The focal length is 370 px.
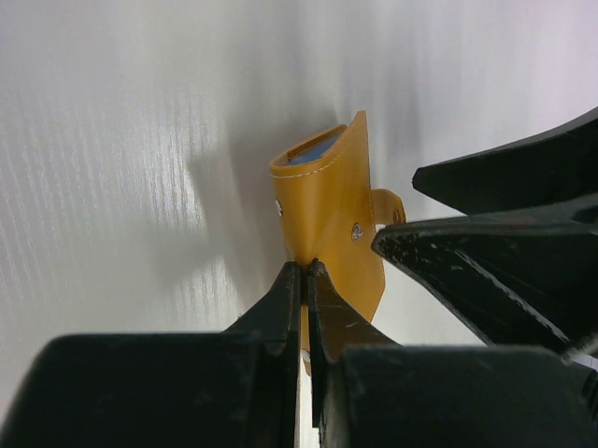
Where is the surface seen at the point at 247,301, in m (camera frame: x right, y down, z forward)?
(-0.027, 0.037, 0.176)

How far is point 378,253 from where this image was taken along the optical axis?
16.0 centimetres

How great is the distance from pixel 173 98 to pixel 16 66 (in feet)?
0.156

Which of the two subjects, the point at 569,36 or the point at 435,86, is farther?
the point at 569,36

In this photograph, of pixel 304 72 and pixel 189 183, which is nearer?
pixel 189 183

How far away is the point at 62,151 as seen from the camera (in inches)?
4.74

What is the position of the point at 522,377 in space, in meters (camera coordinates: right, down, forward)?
(0.019, 0.013, 0.031)

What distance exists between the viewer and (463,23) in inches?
9.63

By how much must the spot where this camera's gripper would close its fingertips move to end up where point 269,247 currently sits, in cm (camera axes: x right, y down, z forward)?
(-1.8, -0.8, 2.9)

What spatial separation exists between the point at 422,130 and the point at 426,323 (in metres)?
0.145

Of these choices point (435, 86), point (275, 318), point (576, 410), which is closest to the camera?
point (576, 410)

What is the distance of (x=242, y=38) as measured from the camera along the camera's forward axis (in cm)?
15.2

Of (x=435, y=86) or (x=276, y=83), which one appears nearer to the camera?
(x=276, y=83)

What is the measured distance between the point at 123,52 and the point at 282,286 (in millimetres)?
98

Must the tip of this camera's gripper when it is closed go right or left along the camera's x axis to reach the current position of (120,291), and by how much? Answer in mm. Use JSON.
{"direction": "left", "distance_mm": 72}

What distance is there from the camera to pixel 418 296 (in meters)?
0.265

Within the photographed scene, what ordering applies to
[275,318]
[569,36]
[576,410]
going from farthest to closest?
[569,36]
[275,318]
[576,410]

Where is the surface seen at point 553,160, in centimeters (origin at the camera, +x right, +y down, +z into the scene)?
(12.0, -3.1, 17.3)

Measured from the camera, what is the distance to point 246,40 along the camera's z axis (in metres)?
0.153

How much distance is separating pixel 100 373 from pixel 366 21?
0.207m

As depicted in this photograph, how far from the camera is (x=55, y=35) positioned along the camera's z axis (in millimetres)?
114

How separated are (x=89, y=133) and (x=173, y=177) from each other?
0.107 feet

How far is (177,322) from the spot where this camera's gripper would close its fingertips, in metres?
0.060

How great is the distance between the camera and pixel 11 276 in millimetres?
118

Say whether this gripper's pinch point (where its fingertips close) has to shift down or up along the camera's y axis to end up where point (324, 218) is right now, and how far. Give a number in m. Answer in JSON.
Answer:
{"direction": "up", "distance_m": 0.021}

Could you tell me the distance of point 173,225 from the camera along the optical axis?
0.147 metres

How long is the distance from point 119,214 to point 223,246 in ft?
0.150
